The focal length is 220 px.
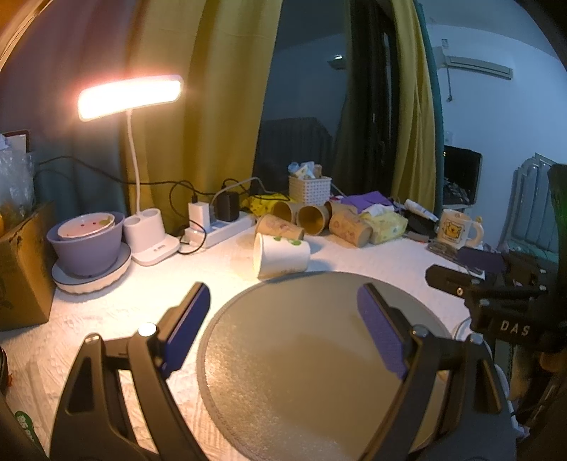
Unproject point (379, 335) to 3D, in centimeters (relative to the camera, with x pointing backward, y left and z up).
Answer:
(-8.4, -4.5, -4.9)

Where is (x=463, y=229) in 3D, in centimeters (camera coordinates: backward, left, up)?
(-42.8, -48.3, 0.1)

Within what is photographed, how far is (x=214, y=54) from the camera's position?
33.9 cm

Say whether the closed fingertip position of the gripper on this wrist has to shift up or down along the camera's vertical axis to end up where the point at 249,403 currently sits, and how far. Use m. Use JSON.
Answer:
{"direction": "down", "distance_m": 0.117}

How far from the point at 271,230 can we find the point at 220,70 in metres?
0.372

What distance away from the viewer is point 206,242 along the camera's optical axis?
0.426 metres

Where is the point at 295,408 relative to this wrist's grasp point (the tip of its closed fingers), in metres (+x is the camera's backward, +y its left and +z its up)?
(-0.012, -0.011, -0.121)

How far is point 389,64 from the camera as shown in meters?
0.863

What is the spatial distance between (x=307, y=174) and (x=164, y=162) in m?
0.382

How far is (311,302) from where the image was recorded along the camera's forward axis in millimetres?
287

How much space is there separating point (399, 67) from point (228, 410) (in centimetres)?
145.5

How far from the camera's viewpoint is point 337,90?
98.4cm

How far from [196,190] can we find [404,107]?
1126mm

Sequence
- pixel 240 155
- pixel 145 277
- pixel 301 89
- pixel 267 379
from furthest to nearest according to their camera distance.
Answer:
pixel 301 89 → pixel 240 155 → pixel 145 277 → pixel 267 379

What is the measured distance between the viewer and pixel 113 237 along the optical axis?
272mm

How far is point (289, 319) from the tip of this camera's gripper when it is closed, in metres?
0.146

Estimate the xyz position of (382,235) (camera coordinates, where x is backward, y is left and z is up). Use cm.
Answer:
(-46.4, -23.2, -1.2)

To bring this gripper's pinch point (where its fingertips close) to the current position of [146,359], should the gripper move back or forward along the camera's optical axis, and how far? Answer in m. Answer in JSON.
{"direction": "back", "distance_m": 0.077}

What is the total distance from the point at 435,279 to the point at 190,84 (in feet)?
1.814

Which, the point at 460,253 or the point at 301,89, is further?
the point at 301,89

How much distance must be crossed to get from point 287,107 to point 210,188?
0.572m

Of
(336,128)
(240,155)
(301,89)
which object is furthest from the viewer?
(336,128)

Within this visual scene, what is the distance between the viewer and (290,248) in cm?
33.4

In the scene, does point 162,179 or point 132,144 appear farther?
point 162,179

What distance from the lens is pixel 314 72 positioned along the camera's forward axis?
0.854 meters

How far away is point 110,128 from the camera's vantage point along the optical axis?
0.880 feet

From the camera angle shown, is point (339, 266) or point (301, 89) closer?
point (339, 266)
